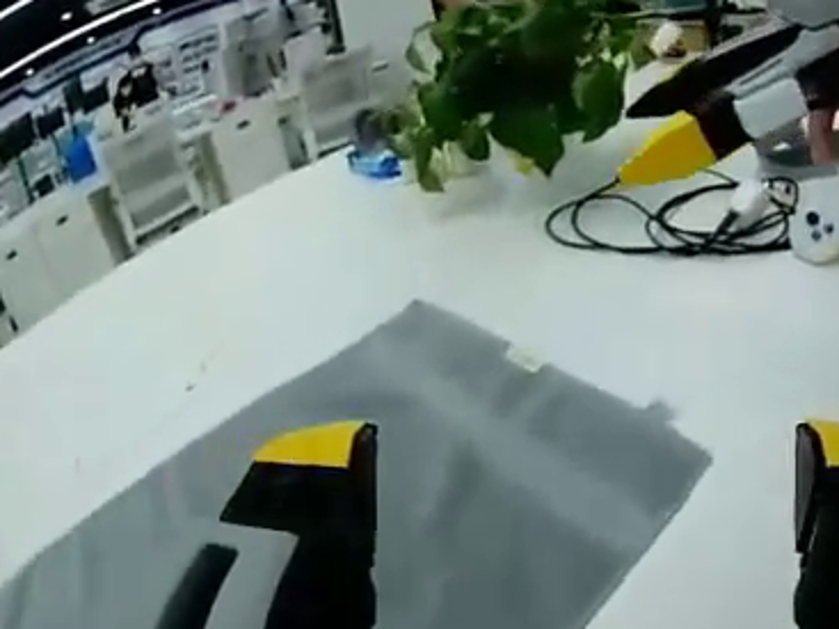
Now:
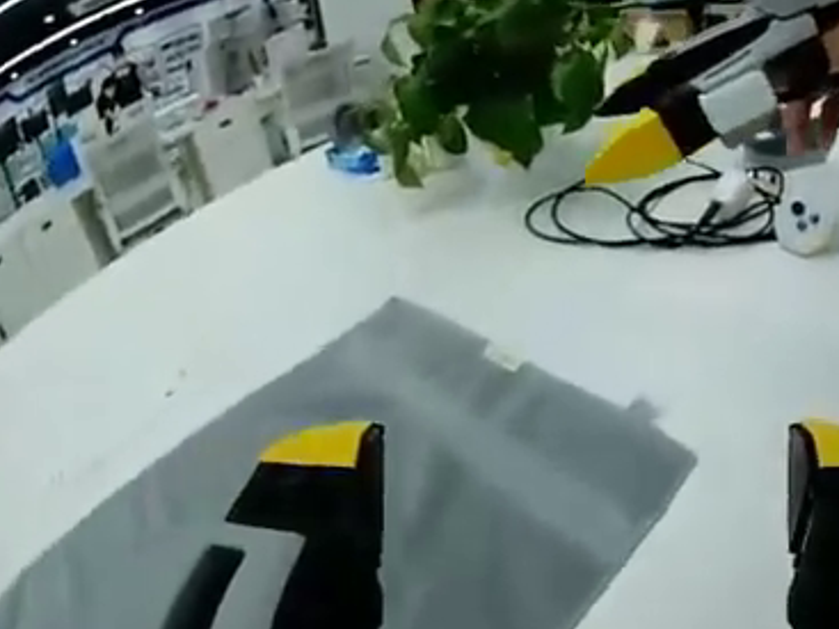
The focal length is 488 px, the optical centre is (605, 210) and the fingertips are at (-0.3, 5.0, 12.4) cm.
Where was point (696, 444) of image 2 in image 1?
[710, 445]
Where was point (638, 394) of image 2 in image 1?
[656, 396]
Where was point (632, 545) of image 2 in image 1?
[648, 542]
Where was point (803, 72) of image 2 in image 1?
[831, 80]
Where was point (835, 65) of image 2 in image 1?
out of view
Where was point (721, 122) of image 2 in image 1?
[754, 127]
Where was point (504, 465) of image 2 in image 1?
[525, 464]
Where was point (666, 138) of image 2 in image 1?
[701, 141]
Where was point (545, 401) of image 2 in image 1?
[565, 402]
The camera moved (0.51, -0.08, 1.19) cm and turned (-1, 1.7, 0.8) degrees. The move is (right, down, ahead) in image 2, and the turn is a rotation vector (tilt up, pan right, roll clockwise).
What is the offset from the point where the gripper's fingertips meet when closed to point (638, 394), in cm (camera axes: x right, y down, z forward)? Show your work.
Match in image 1: (656, 396)
Lens distortion: small
With the camera's turn undone = (656, 396) rotated by (1, -1.7, -0.8) degrees = (644, 385)
Shift in y = 385 - 394 = -9 px, too small to triangulate
Depth by eye ≈ 34.2 cm
Right of the camera ≈ 2.5 cm
Down from the camera ≈ 13.6 cm
From the fingertips = (right, down, depth) - fingertips = (2.5, 13.6, 34.2) - (-0.3, 5.0, 12.4) = (2.8, 8.6, 21.8) cm
Between the fingers? no
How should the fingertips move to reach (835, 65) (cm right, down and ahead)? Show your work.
Match in image 1: out of view, so can't triangulate
Depth by eye ≈ 20.7 cm
Right of the camera ≈ 11.0 cm
Down from the camera ≈ -6.9 cm
From the fingertips = (right, down, depth) - fingertips = (11.0, -6.9, 20.7) - (-0.3, 5.0, 12.4) = (11.3, -11.9, 8.3) cm
Between the fingers? no
